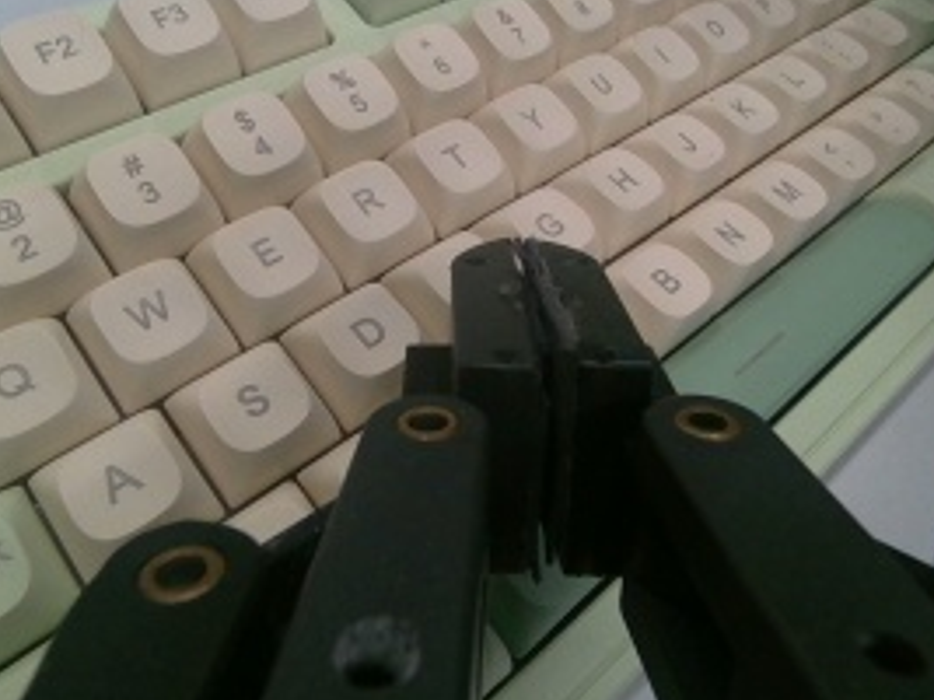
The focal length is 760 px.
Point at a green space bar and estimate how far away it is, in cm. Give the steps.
Location: (767, 344)
Endpoints: (781, 270), (844, 349)
Apparent size = √((844 − 781)² + (349 − 270)²) = 101 px
Real size ≈ 1.7 cm
Depth = focal length × real size ÷ apparent size = 760 × 1.7 ÷ 101 = 12.8 cm
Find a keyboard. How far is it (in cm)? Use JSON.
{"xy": [82, 239], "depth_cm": 10.6}
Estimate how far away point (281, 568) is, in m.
0.063
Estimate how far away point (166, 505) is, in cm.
9.1
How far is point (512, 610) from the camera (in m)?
0.094
